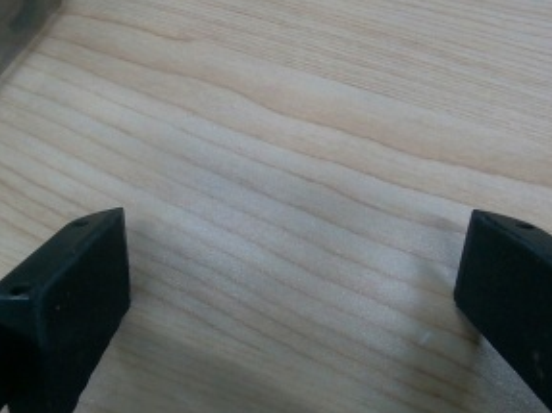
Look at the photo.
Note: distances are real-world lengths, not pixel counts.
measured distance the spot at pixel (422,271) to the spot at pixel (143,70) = 4 inches
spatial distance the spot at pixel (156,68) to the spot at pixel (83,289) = 4 inches
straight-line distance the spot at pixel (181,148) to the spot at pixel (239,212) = 1 inch
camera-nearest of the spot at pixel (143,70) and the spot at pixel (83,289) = The spot at pixel (83,289)
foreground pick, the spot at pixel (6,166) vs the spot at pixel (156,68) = The spot at pixel (6,166)
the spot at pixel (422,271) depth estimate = 4 inches
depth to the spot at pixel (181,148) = 5 inches
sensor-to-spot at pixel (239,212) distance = 4 inches
